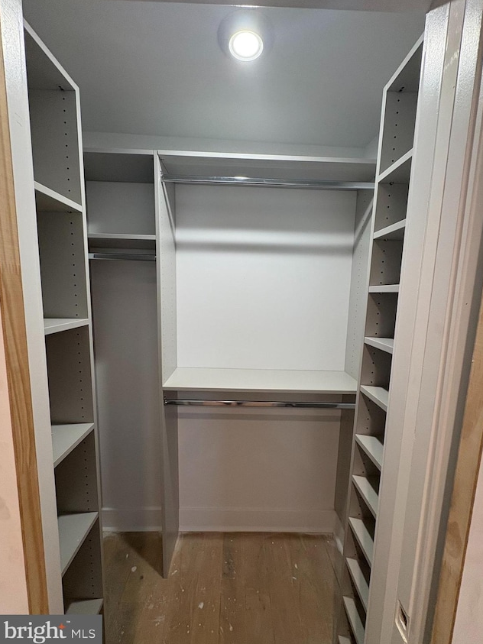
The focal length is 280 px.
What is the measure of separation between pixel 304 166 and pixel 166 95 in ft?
2.35

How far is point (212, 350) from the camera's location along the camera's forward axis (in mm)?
1821

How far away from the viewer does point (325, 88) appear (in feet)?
3.99

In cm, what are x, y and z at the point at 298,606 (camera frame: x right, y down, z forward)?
(30, 152, 148)

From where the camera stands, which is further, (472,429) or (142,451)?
(142,451)

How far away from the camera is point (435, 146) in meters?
0.55

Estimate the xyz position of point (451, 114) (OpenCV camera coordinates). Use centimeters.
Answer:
(38, -38, 51)

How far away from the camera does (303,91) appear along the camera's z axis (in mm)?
1234

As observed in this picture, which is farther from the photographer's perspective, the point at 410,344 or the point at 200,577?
the point at 200,577

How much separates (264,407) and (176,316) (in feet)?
2.71

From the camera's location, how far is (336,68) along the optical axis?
1.13m

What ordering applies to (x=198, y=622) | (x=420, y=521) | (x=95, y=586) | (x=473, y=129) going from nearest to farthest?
(x=473, y=129)
(x=420, y=521)
(x=95, y=586)
(x=198, y=622)

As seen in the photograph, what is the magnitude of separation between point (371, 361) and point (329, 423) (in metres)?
0.82

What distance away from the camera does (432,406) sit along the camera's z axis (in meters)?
0.53

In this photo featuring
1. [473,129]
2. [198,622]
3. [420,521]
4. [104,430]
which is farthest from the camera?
[104,430]

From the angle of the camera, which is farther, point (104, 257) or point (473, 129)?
point (104, 257)

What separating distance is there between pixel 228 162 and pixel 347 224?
0.83m

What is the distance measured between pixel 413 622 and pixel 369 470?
0.73 m

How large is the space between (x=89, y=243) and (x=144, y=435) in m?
1.25

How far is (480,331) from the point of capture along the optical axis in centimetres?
47

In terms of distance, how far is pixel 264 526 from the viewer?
6.36 feet

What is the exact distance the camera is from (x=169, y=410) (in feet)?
5.54

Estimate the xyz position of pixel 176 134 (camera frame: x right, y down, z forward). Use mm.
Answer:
(-361, -1045, 1563)
